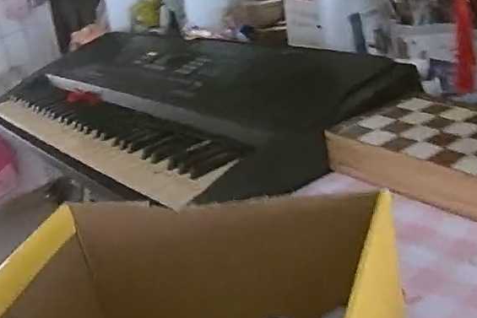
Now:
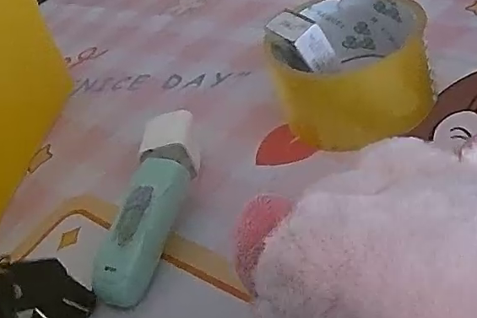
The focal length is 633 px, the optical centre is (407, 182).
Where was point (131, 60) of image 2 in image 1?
out of view
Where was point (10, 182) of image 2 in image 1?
out of view
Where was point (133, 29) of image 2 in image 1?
[444, 278]
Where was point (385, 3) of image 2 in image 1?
out of view
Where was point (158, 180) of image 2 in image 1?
out of view
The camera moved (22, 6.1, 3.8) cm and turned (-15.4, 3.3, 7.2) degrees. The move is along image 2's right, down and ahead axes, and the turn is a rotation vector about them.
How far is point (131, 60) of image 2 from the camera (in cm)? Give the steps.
Same point in image 1: out of view, so can't triangulate
Depth by eye: about 42.4 cm
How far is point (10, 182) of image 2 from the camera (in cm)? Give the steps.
Same point in image 1: out of view, so can't triangulate
Depth by eye: about 32.6 cm
